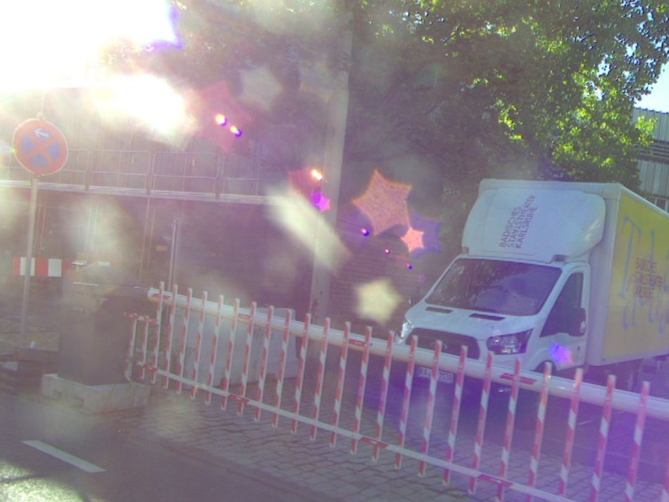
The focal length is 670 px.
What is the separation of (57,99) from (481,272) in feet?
54.2

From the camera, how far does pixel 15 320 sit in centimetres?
1501

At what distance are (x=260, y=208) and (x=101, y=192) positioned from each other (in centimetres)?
528

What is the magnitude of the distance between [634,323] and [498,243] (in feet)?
9.40

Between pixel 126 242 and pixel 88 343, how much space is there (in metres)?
14.0

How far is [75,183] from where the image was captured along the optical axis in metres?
22.4

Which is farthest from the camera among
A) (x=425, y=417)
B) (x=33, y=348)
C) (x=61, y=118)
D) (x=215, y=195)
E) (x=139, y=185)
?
(x=61, y=118)

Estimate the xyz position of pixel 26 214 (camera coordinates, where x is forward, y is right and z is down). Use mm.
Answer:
(23846, -9701, -1048)

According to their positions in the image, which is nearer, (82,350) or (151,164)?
(82,350)

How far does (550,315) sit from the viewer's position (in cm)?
801

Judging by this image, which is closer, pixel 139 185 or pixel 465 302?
pixel 465 302

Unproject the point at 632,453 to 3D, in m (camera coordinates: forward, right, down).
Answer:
(6.96, 3.35, 2.20)

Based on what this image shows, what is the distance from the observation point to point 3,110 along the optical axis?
81.8 ft

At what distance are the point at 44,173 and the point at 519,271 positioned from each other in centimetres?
588

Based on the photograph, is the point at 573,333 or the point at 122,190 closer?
the point at 573,333

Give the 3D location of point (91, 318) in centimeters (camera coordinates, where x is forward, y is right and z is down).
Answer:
(739, -243, 70)

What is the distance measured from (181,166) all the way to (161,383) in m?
12.9

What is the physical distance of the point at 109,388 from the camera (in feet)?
24.4

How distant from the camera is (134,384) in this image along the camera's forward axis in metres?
7.43

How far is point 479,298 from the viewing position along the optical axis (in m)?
10.2

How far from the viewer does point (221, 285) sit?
13.4 m

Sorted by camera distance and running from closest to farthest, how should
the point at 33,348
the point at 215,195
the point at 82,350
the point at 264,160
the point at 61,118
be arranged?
the point at 82,350
the point at 33,348
the point at 264,160
the point at 215,195
the point at 61,118

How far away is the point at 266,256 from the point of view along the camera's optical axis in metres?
14.3
